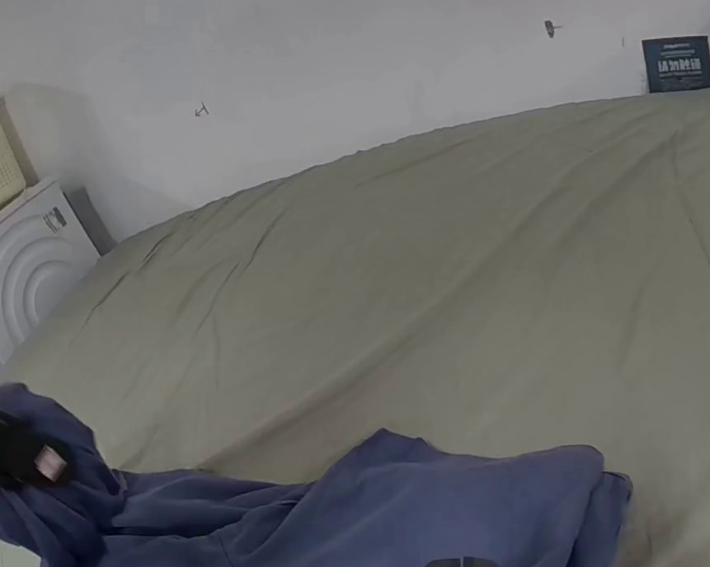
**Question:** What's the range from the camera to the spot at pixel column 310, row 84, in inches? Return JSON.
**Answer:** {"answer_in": 48.3}

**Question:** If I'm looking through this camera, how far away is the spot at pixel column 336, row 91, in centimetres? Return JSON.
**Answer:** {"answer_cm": 121.9}

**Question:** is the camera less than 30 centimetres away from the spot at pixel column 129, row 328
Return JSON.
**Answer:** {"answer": false}

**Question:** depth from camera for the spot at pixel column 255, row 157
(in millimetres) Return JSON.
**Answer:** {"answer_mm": 1389}

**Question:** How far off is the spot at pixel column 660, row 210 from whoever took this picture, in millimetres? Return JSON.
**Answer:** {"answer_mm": 433}

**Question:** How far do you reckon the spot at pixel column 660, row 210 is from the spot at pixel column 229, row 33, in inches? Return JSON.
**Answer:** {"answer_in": 47.5}

